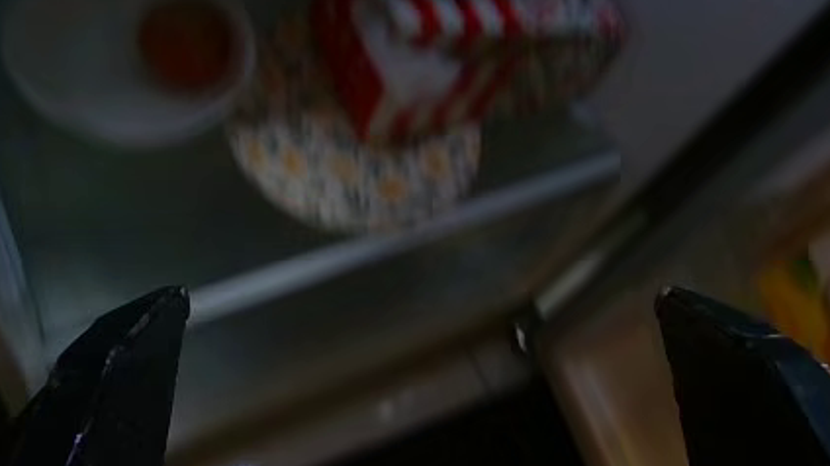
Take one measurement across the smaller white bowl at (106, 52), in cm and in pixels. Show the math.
True size ≈ 15.2 cm
Edges: (0, 52), (255, 52)
Size in the image = 255 - 0 = 255 px
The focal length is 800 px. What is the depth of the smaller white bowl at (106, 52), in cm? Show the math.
Distance from the camera = focal length * true size / size in the image = 800 * 15.2 / 255 = 47.7 cm
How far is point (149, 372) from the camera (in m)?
0.09
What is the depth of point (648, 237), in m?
0.62
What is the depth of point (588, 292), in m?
0.71
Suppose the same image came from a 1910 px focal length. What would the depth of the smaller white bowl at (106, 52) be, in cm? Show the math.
Distance from the camera = focal length * true size / size in the image = 1910 * 15.2 / 255 = 113.9 cm
